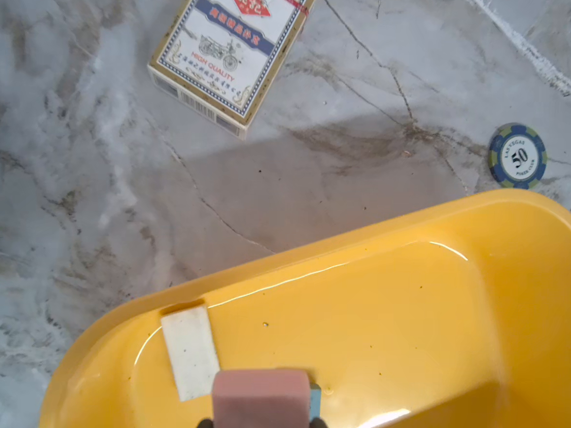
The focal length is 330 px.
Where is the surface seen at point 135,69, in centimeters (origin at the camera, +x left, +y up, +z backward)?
(8.4, 7.4, -18.5)

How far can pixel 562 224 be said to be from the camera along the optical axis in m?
0.150

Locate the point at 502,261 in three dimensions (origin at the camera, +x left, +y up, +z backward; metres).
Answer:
(-0.118, -0.026, -0.188)

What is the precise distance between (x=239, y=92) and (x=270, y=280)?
0.095 meters

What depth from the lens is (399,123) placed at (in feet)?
0.695

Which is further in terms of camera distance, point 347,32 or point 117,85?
point 347,32

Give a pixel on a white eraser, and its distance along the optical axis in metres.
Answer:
[190,353], 0.164 metres

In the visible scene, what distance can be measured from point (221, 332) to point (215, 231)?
5.3 cm

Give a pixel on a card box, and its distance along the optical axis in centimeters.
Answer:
(233,37), 17.7 centimeters

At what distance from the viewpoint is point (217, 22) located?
177mm

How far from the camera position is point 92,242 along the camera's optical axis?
0.567 ft

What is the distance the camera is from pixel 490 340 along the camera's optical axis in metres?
0.203

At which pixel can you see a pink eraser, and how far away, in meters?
(260, 402), 0.073 meters

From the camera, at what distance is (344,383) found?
186 mm

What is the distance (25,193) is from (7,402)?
0.105m

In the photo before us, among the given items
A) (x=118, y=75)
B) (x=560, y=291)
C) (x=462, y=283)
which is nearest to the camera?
(x=560, y=291)

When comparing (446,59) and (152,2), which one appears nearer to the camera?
(152,2)

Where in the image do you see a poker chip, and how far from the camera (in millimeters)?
(518, 156), 222 millimeters

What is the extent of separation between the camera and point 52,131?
17.4 cm

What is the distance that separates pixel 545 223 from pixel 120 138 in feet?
0.697

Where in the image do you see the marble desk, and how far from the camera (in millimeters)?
(357, 159), 205 millimeters

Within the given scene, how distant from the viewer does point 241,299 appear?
18.0 cm
